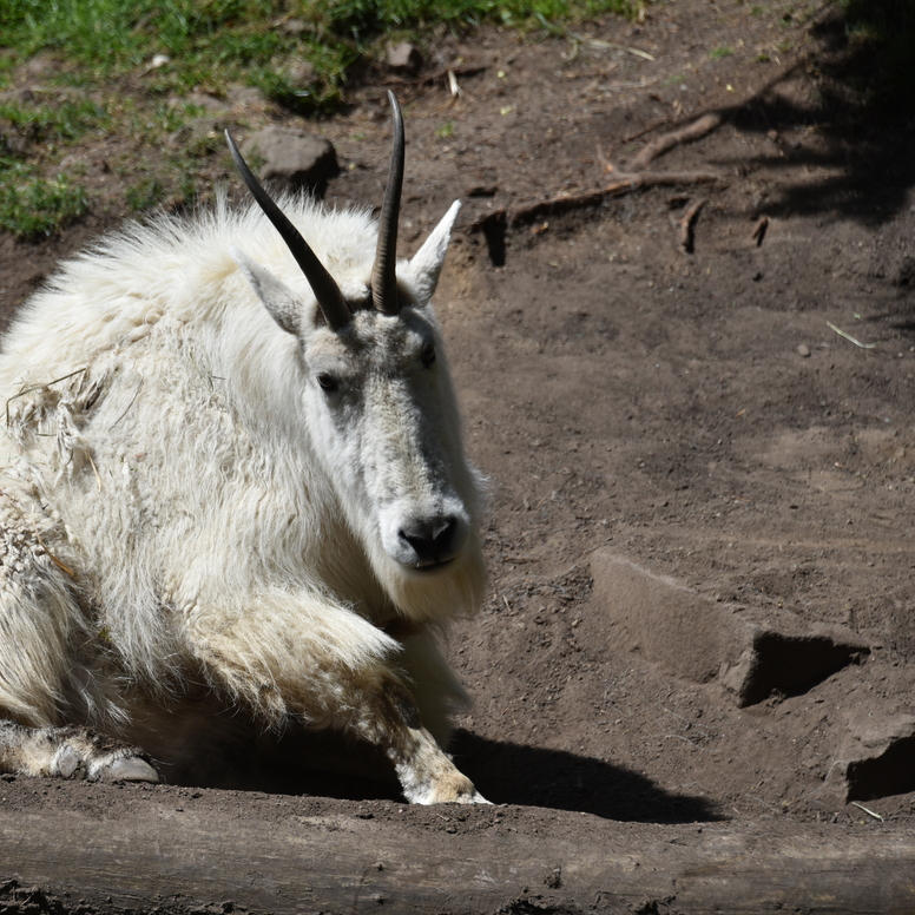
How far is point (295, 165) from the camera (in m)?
9.213
